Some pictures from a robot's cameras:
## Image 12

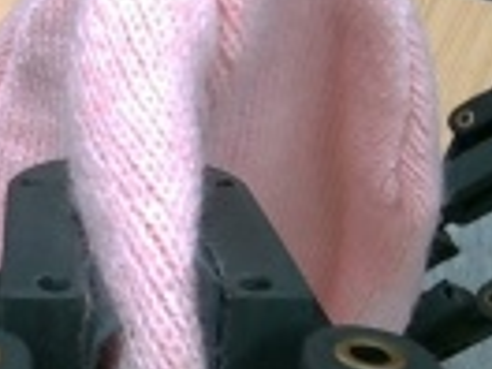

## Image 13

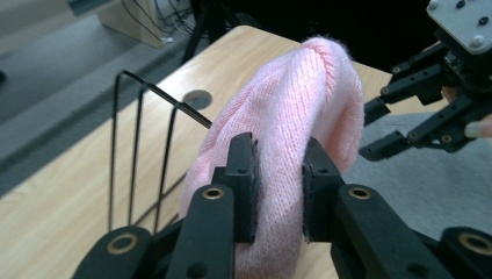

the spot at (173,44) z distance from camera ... 157.5 cm.
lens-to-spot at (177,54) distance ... 151.2 cm.
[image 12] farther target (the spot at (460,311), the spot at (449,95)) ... The spot at (449,95).
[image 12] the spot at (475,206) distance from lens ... 25.7 cm.
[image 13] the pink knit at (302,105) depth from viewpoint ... 9.4 cm.
